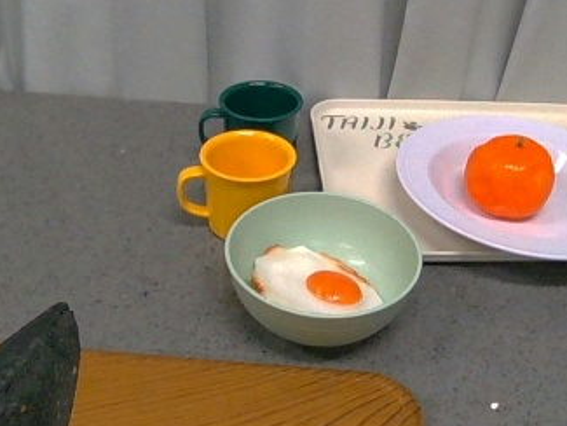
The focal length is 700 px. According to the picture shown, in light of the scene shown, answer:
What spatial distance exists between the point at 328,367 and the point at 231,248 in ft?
0.34

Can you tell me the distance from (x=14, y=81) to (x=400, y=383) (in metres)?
0.57

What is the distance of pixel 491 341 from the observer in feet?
1.61

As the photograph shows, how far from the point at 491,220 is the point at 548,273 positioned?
0.07 meters

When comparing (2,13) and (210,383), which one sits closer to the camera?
(210,383)

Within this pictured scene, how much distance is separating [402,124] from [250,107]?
17.3 centimetres

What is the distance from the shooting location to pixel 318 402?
1.386 ft

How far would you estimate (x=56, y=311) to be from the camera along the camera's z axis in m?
0.10

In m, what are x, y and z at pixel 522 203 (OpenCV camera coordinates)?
(0.198, -0.008, 0.572)

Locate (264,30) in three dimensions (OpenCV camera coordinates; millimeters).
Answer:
(-20, -190, 722)

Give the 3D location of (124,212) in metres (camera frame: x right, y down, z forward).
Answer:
(-0.136, -0.001, 0.601)

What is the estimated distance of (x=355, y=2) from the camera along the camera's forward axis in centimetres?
69.2

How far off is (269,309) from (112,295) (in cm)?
13.8

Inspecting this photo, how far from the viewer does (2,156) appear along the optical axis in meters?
0.67

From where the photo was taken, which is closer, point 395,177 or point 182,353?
point 182,353

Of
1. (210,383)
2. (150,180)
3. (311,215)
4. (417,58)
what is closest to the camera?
(210,383)

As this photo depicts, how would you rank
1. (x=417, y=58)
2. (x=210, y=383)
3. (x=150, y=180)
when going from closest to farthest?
(x=210, y=383)
(x=150, y=180)
(x=417, y=58)

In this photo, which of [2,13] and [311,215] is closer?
[311,215]

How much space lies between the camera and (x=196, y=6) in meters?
0.71

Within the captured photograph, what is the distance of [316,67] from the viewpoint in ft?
2.42

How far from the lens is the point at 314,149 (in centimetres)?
70.2

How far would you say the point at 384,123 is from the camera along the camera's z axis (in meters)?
0.74

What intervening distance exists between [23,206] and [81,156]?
94 mm
